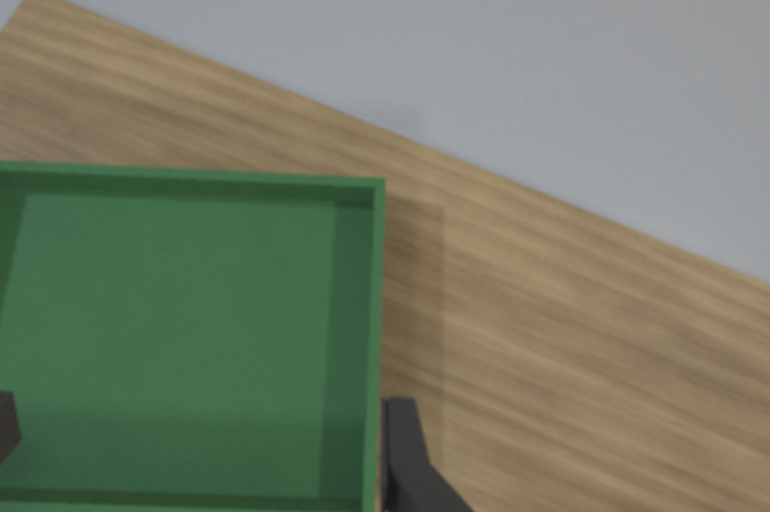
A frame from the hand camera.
[request] is the tray at 150,338 on the gripper's right side
Reply YES or NO.
[reply] NO.
[request] is the spot at pixel 685,498 on the gripper's right side
Reply YES or NO.
[reply] YES.
[request] How far must I push the gripper forward so the fingertips line up with the spot at pixel 204,244? Round it.
[reply] 8 in.
